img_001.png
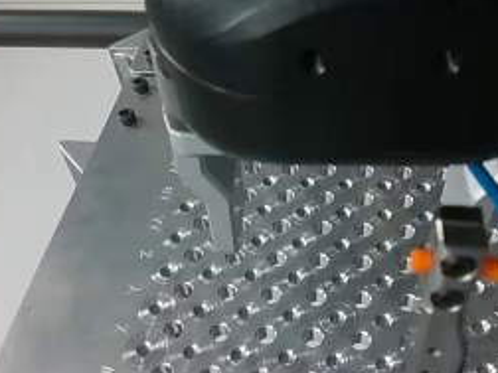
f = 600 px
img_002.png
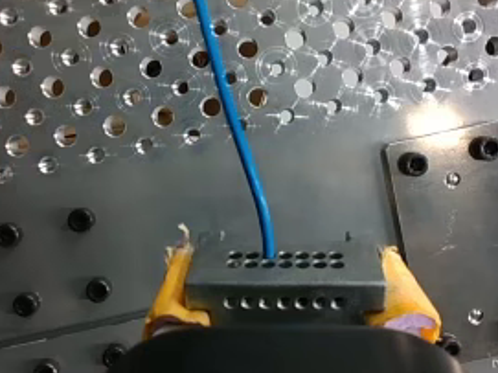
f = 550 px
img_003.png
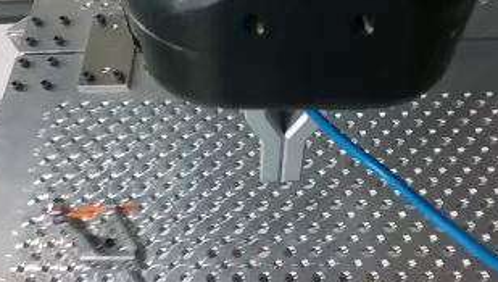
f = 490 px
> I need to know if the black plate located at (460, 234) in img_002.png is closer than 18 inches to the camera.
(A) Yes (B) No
(A)
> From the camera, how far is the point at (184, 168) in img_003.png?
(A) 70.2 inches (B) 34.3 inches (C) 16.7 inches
(C)
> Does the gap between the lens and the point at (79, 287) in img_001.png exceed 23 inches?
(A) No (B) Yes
(A)
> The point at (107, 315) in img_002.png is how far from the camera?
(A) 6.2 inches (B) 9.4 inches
(B)
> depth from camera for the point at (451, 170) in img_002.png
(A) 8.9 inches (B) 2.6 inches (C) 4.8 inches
(A)
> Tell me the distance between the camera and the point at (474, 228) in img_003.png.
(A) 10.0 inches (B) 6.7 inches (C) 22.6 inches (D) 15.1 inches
(D)
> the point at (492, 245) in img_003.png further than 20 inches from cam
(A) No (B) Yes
(A)
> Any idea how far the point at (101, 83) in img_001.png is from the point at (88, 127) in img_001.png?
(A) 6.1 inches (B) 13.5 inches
(A)
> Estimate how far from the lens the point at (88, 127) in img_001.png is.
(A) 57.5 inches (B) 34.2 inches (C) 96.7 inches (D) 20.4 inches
(A)
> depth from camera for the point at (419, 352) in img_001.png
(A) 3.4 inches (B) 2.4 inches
(A)
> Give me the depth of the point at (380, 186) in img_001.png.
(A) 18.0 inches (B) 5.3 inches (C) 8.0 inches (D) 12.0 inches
(D)
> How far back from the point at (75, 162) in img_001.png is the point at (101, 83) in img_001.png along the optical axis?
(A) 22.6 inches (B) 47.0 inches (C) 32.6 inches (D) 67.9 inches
(B)
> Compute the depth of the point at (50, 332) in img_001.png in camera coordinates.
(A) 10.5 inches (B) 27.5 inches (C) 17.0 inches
(A)
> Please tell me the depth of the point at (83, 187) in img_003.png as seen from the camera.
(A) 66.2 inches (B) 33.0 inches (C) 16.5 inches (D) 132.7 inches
(C)
